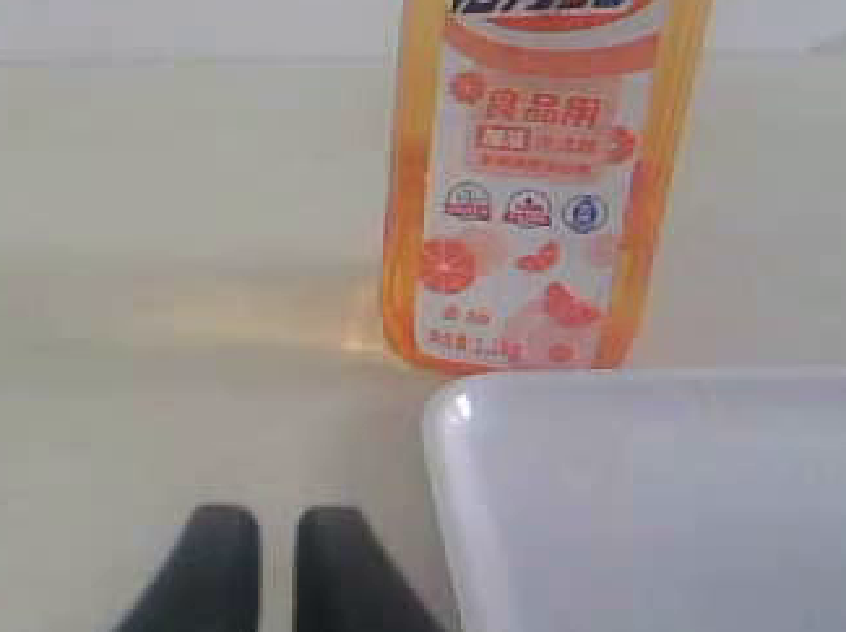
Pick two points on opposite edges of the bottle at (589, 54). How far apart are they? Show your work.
Physical size ≈ 7.8 cm
Endpoints: (401, 39), (697, 63)
Size in the image = √((697 − 401)² + (63 − 39)²) = 297 px
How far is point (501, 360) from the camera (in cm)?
40.8
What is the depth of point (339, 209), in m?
0.519
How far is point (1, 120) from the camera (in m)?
0.578
